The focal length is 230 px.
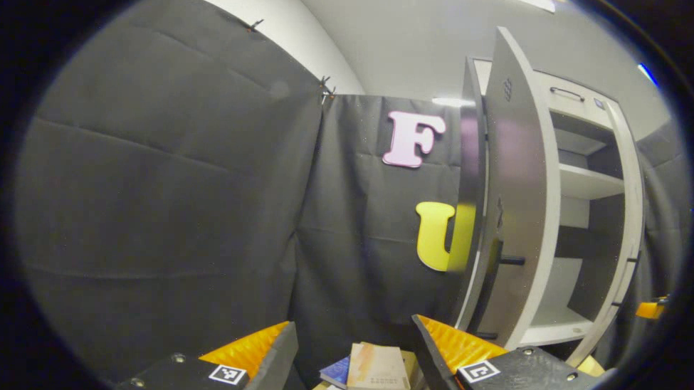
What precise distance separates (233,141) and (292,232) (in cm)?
49.1

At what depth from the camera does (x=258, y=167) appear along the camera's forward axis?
807mm

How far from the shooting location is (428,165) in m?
0.993

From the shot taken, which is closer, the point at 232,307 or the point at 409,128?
the point at 232,307

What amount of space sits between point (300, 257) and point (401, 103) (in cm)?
101.7

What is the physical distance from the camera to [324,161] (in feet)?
3.471

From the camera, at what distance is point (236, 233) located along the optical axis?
712mm

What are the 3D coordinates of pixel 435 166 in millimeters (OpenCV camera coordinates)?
(410, -155, 986)

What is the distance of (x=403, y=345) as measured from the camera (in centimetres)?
76.4

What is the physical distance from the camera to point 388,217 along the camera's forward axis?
3.126 feet

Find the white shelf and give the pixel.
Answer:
(591, 180)

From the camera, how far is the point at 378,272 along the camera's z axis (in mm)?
885

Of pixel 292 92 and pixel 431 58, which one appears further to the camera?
pixel 431 58

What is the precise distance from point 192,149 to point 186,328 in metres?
0.650

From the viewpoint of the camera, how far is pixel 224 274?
64.9 centimetres

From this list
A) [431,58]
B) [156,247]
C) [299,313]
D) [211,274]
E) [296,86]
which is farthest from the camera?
[431,58]

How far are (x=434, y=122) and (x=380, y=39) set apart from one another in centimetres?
157.3

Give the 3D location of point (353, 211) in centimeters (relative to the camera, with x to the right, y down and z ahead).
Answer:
(2.8, 7.8, 97.5)
